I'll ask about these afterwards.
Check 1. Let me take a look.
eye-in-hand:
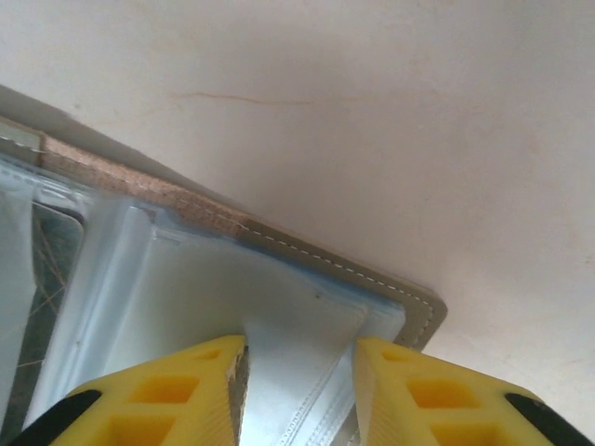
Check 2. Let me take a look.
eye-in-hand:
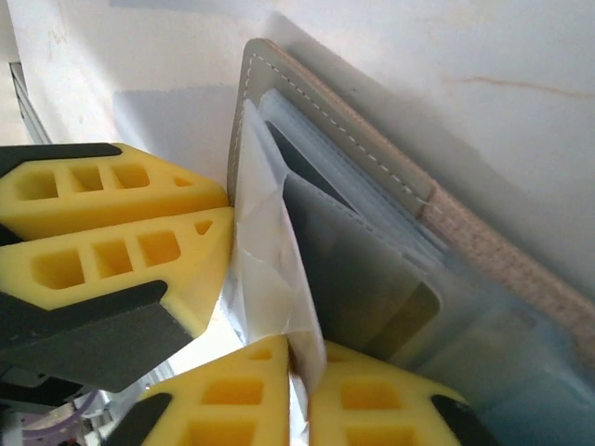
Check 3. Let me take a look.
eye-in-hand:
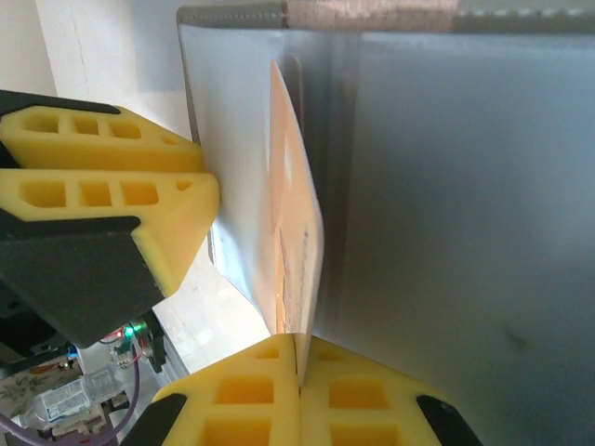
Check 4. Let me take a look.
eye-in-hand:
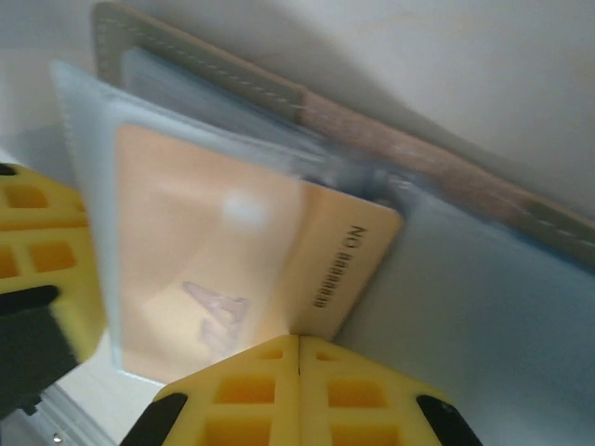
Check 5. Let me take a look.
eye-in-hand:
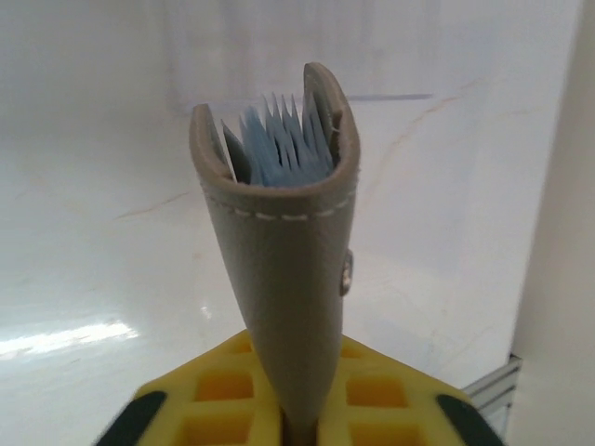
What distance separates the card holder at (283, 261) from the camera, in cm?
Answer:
4.7 cm
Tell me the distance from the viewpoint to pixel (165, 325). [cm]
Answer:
19.7 cm
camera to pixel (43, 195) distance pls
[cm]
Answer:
15.4 cm
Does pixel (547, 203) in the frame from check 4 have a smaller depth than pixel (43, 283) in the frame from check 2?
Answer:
Yes
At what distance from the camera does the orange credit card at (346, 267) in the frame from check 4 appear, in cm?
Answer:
7.5 cm
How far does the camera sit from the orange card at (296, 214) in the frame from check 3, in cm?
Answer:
7.7 cm
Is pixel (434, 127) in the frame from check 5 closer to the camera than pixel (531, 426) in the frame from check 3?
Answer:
No
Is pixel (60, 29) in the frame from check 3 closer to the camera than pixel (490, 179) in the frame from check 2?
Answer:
No
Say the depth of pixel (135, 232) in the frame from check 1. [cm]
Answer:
8.1 cm
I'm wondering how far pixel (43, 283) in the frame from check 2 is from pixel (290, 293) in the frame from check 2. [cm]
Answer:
5.9 cm
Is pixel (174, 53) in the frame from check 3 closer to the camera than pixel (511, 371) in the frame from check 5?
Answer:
Yes
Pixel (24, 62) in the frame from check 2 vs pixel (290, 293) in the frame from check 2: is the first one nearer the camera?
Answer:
No
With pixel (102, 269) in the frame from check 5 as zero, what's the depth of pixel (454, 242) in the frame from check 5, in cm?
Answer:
18.2 cm
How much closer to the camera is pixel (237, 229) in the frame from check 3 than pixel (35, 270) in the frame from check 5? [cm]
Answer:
3.2 cm
